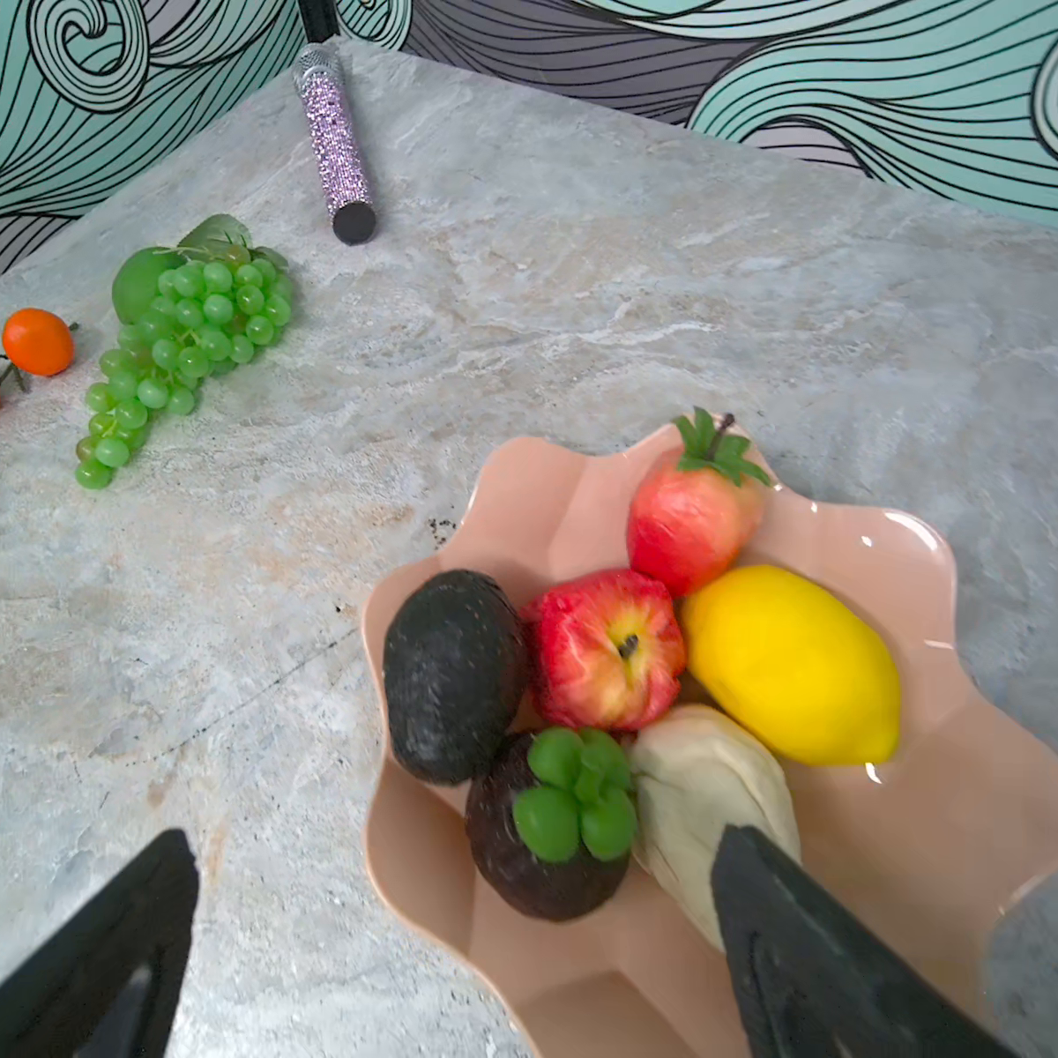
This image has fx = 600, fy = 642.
Input: When the cream pear is moved to the dark avocado, does it go right or left in the photo?
Output: Left.
Input: Pretend the robot grabs the dark avocado and brings it to the strawberry located at (693, 522). Does the gripper carry it left or right in the frame?
Output: Right.
Input: Would a finger opening of 1 inch be too small for the red apple? Write 1 for yes and 0 for no.
Output: 1
Input: Pick the red apple as your reference: is the lemon to the left or to the right in the frame?
Output: Right.
Input: Keeping the mangosteen where it is, which way must the cream pear be moved to reach it, right or left?
Output: Left.
